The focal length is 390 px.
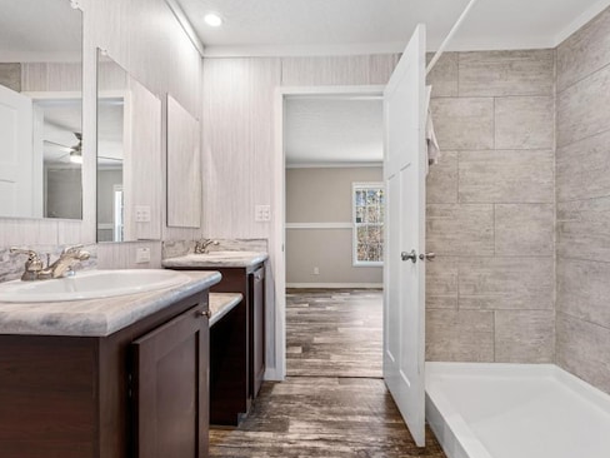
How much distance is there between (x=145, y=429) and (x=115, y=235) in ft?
3.43

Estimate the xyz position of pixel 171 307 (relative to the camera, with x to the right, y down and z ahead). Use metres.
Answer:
(-0.35, 0.21, 1.00)

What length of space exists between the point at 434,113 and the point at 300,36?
1.07m

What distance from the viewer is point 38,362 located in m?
0.70

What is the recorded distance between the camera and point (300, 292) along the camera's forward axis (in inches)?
279

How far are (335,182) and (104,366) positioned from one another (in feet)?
23.4

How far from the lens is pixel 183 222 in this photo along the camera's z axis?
95.6 inches

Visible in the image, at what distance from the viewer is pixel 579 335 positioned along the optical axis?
8.10 ft

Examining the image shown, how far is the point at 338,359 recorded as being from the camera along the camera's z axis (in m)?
3.18

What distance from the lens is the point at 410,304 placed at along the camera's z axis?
6.67 ft

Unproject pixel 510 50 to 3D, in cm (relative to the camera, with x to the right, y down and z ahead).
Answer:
(141, -122, 274)

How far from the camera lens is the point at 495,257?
8.92 feet

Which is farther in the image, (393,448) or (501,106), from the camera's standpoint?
(501,106)

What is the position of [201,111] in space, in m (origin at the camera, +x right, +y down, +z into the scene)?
(-0.77, -0.86, 2.85)

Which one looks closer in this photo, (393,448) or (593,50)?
(393,448)

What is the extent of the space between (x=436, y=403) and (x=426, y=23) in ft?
7.66

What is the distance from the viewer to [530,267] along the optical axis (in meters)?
2.71

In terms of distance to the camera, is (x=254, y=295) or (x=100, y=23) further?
(x=254, y=295)

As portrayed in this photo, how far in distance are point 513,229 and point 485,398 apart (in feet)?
3.71

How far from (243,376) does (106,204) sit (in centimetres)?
113

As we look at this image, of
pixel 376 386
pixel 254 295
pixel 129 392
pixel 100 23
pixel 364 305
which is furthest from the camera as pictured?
pixel 364 305

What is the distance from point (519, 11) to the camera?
96.8 inches

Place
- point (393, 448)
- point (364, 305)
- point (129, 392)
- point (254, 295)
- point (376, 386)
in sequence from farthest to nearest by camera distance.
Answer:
point (364, 305), point (376, 386), point (254, 295), point (393, 448), point (129, 392)
